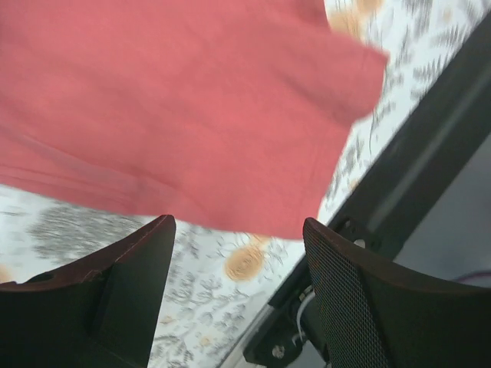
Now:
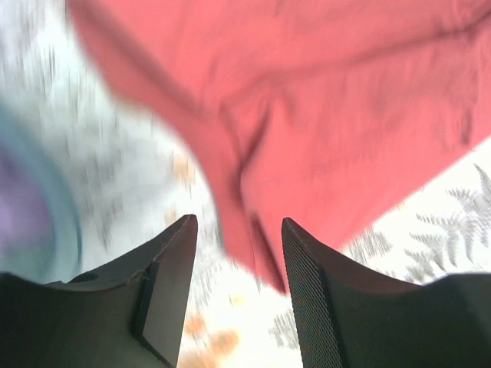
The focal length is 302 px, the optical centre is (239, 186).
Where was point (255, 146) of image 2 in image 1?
out of view
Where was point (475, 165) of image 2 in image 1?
out of view
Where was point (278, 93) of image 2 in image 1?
out of view
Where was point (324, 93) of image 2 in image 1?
out of view
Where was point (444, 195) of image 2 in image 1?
out of view
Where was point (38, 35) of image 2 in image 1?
out of view
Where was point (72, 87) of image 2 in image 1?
out of view
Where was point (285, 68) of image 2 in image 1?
out of view
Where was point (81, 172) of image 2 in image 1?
out of view
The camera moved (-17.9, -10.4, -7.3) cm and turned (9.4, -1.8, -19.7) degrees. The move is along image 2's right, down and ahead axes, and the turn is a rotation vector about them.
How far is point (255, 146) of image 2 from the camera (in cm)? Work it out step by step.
In image 1: out of view, so can't triangulate
Estimated depth ≈ 23.0 cm
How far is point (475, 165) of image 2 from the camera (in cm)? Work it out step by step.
In image 1: out of view, so can't triangulate
Estimated depth ≈ 28.3 cm
